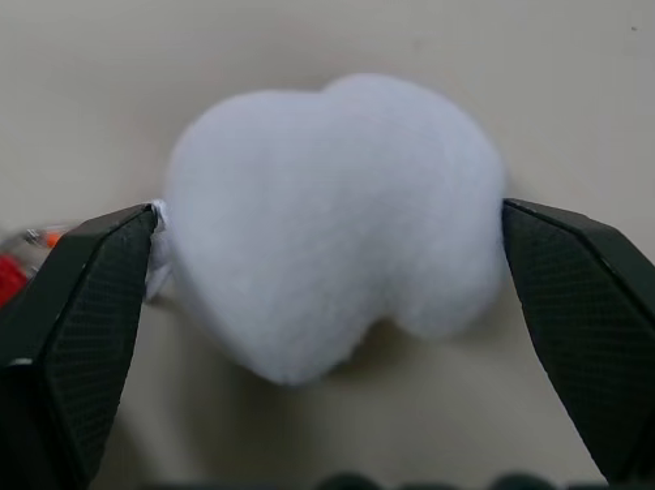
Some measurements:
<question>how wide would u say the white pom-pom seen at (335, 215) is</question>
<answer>6.0 centimeters</answer>
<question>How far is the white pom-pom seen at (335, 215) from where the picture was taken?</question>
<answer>8.5 centimeters</answer>
